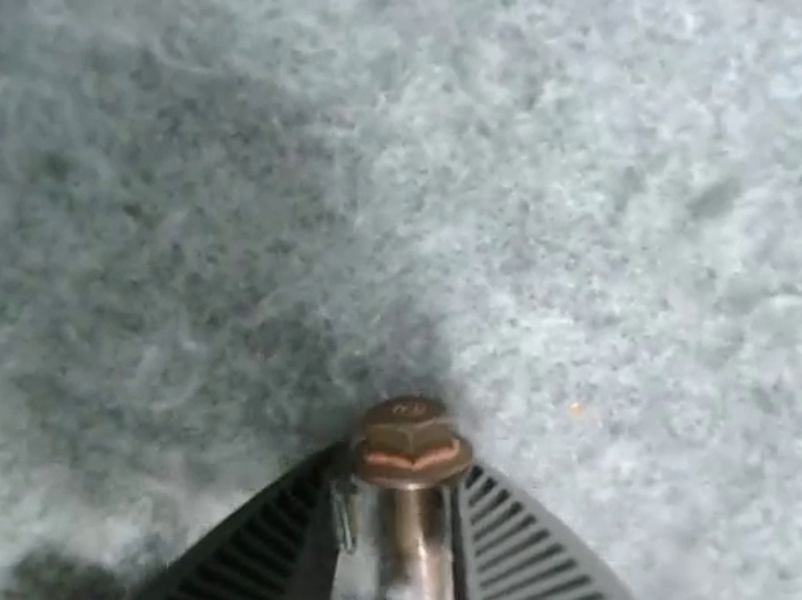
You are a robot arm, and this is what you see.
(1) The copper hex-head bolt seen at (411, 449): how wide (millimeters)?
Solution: 18 millimeters
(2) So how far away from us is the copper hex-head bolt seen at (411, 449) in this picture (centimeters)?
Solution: 10.7 centimeters
